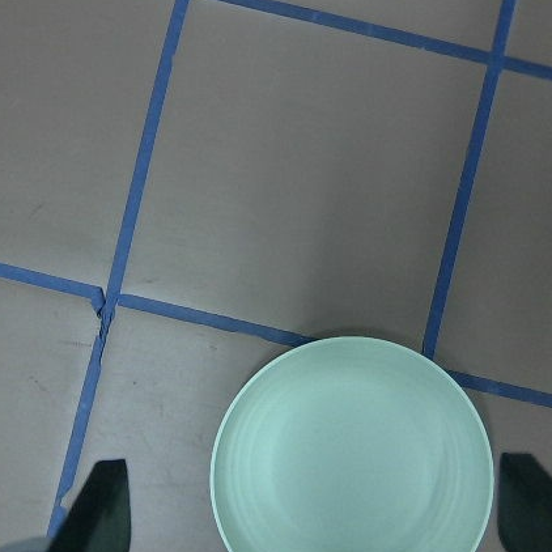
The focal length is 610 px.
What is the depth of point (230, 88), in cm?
46.0
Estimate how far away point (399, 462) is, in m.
0.45
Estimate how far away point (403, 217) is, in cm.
45.8
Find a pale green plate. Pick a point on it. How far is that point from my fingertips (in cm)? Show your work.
Where the fingertips would meet: pixel (309, 474), depth ≈ 16.0 cm
Pale green plate: pixel (353, 454), depth ≈ 44.9 cm
Ahead = object depth - fingertip depth = 44.9 - 16.0 = 28.9 cm
Right of the fingertips ≈ 5.5 cm
Down from the fingertips ≈ 8.9 cm
Distance = √(ahead² + right² + down²) = √(28.9² + 5.5² + 8.9²) = 30.7 cm
